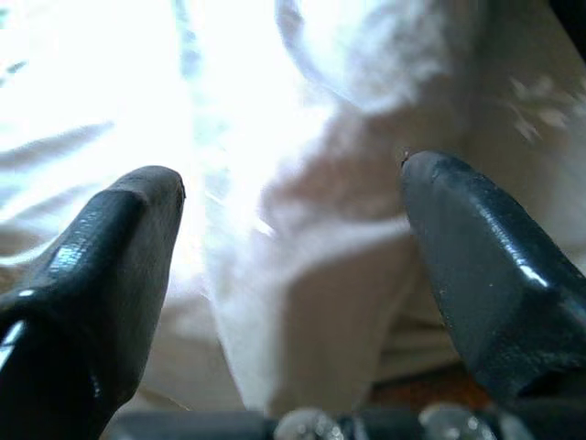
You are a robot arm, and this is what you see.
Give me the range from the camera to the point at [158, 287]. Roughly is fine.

8cm.

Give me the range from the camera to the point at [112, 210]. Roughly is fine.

7cm.

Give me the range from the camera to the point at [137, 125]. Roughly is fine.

26cm.

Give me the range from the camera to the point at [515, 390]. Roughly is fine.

6cm.

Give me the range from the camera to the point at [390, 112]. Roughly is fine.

22cm.

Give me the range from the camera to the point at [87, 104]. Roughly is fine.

28cm.

